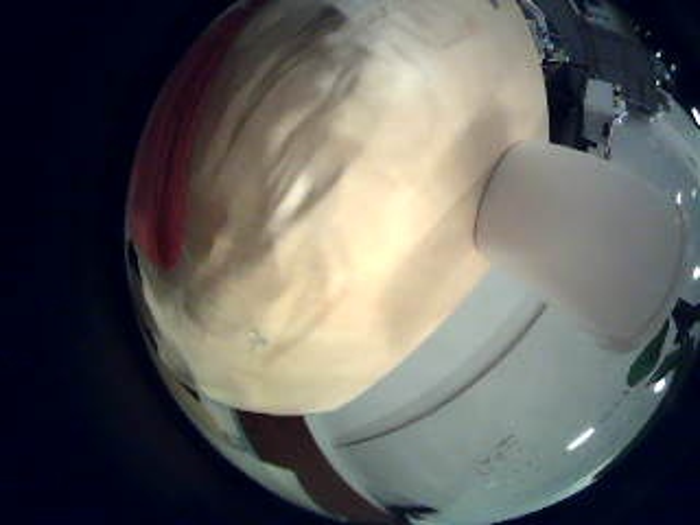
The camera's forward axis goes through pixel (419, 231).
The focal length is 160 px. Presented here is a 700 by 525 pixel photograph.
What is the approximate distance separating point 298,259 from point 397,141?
86 millimetres

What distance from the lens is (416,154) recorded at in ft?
0.306

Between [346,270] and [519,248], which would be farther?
[519,248]

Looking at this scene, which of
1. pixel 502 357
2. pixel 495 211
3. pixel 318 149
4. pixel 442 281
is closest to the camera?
pixel 318 149

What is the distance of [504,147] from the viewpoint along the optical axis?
141 mm

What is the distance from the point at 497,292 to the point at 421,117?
2.323 ft

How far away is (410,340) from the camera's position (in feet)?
0.747

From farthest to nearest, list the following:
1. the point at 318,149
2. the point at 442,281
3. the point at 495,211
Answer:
the point at 442,281
the point at 495,211
the point at 318,149

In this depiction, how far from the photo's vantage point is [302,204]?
0.069m

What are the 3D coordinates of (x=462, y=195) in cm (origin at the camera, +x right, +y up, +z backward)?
(3.6, 3.1, -13.7)

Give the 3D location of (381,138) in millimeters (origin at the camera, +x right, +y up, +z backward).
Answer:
(-20, 48, -77)

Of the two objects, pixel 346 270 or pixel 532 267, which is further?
pixel 532 267

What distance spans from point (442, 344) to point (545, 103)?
32.64 inches

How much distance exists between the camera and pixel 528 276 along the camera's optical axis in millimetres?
138

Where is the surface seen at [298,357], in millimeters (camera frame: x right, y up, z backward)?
(-119, -124, -109)

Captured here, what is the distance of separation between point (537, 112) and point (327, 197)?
0.828 ft

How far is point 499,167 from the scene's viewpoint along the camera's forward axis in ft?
0.470

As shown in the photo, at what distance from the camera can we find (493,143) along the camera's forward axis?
0.129 m

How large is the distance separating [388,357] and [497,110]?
0.346 meters

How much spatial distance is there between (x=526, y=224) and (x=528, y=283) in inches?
2.62

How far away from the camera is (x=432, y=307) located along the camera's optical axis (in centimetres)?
20.9

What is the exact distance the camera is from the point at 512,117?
128mm
